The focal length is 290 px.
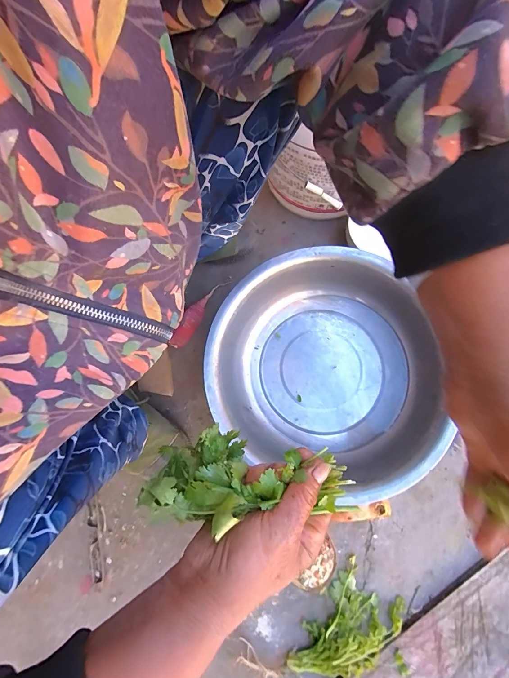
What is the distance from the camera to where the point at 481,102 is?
0.334 feet

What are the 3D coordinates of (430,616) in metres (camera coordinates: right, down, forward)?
(0.247, 0.384, 0.420)

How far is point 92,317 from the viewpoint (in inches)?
7.55

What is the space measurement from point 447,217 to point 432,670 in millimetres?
590

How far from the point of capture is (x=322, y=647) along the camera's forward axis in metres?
0.41

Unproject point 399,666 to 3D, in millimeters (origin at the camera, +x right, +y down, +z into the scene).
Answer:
(194, 432, 405)

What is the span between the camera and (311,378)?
491mm

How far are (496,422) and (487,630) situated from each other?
19.56 inches

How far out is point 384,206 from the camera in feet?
0.47

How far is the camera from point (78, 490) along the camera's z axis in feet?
0.91

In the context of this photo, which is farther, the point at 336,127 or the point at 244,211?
the point at 244,211

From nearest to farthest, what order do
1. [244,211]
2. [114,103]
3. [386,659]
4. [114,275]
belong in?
1. [114,103]
2. [114,275]
3. [244,211]
4. [386,659]

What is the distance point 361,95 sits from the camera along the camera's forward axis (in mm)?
135

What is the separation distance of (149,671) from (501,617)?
20.33 inches

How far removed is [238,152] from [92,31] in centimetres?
13.0

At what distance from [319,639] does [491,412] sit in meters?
0.45

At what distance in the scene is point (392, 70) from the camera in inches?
4.82

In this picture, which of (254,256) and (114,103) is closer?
(114,103)

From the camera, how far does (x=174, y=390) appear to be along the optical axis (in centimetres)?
51.0

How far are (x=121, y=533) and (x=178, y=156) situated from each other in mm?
536

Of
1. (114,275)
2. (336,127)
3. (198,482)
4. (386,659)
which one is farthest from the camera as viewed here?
(386,659)

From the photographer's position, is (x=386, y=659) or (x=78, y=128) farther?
(x=386, y=659)

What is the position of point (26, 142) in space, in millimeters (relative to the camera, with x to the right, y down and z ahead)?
(-102, -90, 131)
